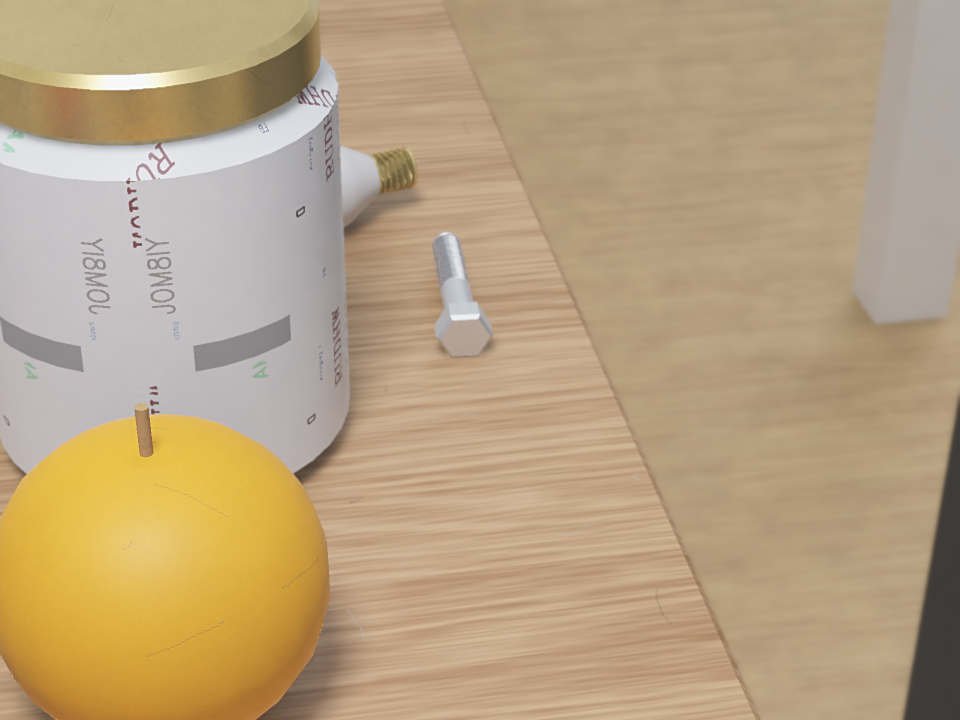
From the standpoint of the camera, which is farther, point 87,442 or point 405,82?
point 405,82

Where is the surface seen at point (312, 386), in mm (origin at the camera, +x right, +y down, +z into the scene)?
(-37, 6, 419)

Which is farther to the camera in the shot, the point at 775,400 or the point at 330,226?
the point at 775,400

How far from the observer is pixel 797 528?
1.88 meters

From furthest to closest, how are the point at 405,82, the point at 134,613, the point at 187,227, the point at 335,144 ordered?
the point at 405,82 → the point at 335,144 → the point at 187,227 → the point at 134,613

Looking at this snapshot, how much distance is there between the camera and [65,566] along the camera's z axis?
328 millimetres

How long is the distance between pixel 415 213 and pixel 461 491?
0.434 feet

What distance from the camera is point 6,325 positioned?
0.40 metres

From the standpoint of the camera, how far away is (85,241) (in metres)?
0.38

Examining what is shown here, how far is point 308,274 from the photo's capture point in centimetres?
40.4

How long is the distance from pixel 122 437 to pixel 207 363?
53 millimetres

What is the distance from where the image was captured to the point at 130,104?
1.195ft

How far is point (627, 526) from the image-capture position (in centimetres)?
41.9

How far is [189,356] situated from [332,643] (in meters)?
0.07

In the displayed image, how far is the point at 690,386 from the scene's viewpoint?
208.9 cm

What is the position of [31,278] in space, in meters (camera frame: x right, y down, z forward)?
(-0.092, -0.017, 0.388)
